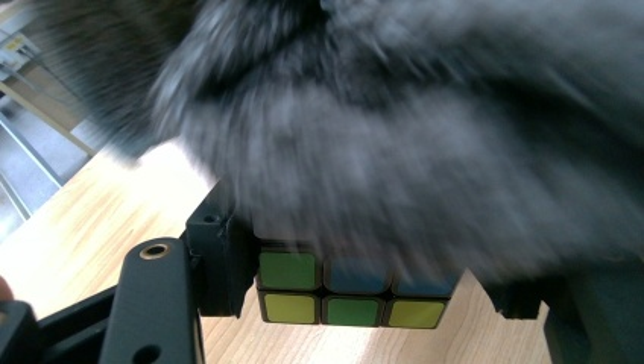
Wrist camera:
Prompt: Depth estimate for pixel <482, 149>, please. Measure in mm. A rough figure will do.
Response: ~68mm

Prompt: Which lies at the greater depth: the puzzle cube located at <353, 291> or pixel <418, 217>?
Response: the puzzle cube located at <353, 291>

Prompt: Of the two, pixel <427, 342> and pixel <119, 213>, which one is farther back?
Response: pixel <119, 213>

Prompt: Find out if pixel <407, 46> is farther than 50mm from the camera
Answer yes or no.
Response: yes

